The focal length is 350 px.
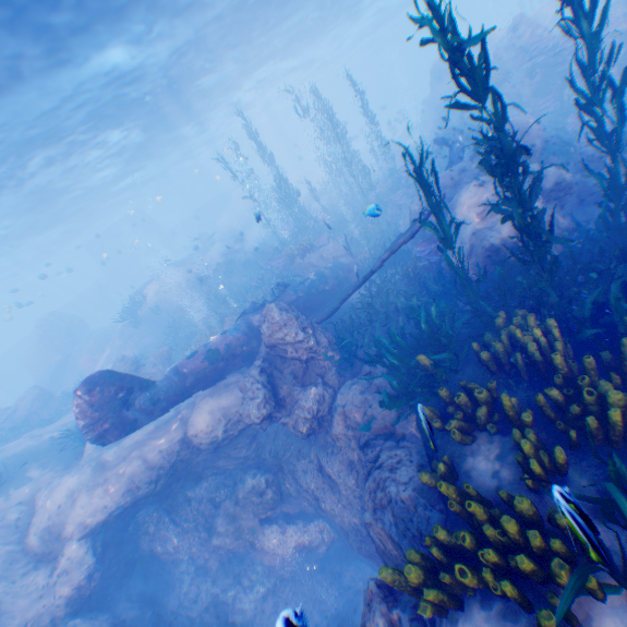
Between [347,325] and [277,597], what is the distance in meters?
9.20

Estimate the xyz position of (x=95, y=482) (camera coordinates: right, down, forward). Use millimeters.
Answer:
(-6789, 5272, 10681)

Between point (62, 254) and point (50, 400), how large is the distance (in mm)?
45403

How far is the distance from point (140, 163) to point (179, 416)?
32.9 metres

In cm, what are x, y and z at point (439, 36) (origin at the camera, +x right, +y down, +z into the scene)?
(154, -337, 435)

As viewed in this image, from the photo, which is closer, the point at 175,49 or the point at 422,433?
the point at 422,433

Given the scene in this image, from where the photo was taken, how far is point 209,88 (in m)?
27.9

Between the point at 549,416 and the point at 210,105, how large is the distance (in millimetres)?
36507

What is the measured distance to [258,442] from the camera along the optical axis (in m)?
11.5

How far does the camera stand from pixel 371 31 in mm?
47688

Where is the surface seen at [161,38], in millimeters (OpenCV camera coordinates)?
(-7228, -13051, 16838)

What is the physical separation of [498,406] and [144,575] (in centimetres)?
1351

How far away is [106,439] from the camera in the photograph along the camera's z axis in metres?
8.91

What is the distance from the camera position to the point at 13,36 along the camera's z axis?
443 inches

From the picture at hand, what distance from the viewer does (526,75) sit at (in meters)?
16.4

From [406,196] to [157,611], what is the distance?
20606 millimetres

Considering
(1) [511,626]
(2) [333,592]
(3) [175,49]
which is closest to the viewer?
(1) [511,626]

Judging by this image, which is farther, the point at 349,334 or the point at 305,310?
the point at 305,310

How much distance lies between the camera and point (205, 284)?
25.4 metres

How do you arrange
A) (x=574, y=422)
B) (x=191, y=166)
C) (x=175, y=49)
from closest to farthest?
(x=574, y=422) → (x=175, y=49) → (x=191, y=166)

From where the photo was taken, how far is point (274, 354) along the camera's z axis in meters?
10.3

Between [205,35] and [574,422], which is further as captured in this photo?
[205,35]

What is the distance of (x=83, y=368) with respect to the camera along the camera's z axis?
2723 cm
